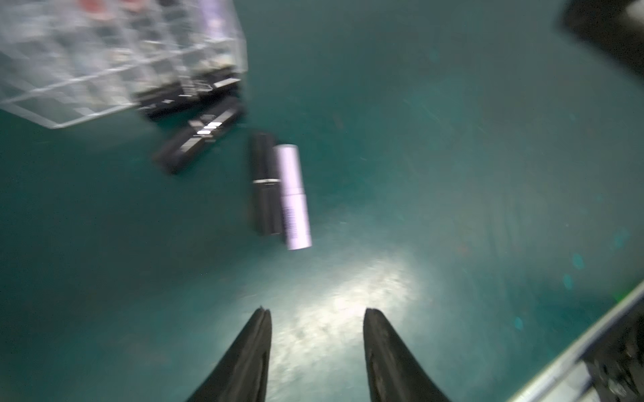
**Question:** Is point (539, 12) less than 50 cm away from where the picture was taken? Return a boolean.
**Answer:** true

**Question:** Which is the more distant of point (551, 251) and point (254, 52)?
**Answer:** Farther: point (551, 251)

**Question:** Okay, point (272, 367) versus point (490, 234): which one's closer to the camera?
**Answer:** Point (272, 367) is in front.

**Question:** Now find how far point (539, 12) is from point (551, 251).
**Answer:** Roughly 29.3 cm.

**Question:** Measure how far point (272, 367) and point (490, 234) are from each other.
**Answer:** Around 24.8 cm.

